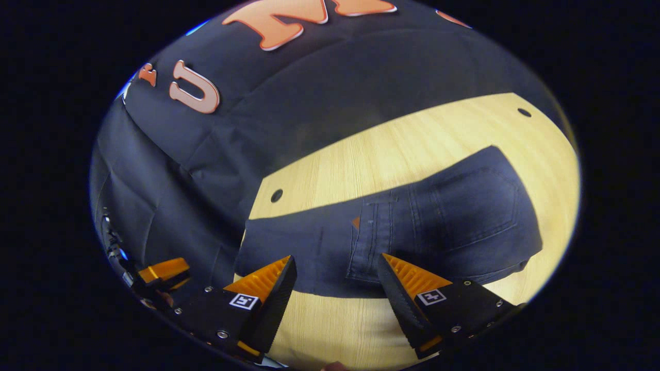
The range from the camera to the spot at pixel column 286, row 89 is 37.1 cm.
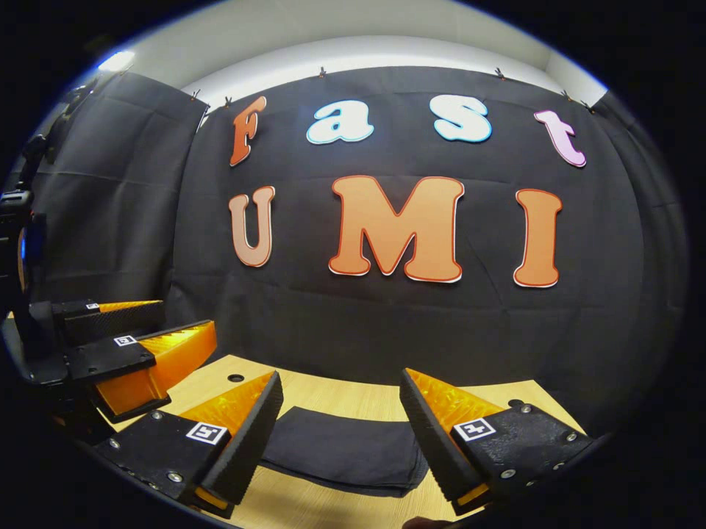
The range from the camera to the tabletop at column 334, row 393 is 61.6 cm.
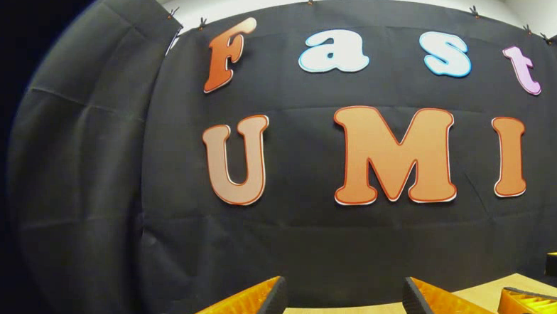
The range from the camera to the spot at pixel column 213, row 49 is 81.1 cm.
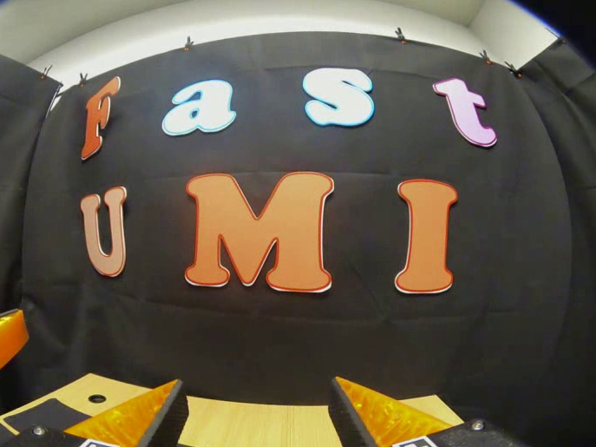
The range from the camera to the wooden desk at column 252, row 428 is 50.7 cm.
